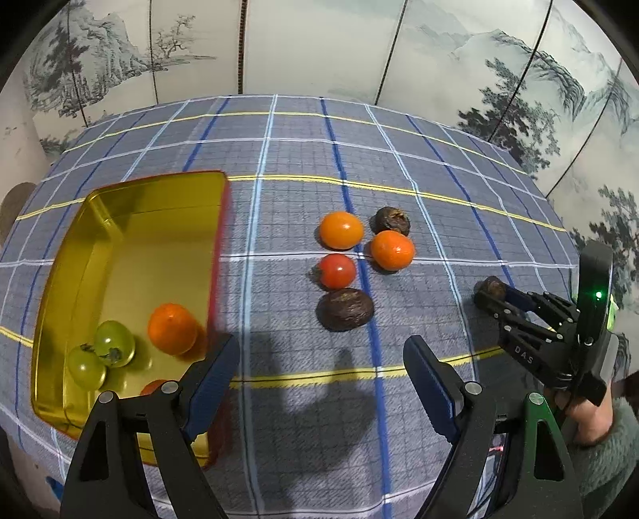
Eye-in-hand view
Moving a pointer leftward across the image, is the green tomato @ (120, 353) reached after the dark brown fruit @ (347, 309)?

Yes

Suppose a gust pushed the green tomato @ (120, 353) rightward in the camera's view. Would that bring it nearer to the dark brown fruit @ (347, 309) side to side?

Yes

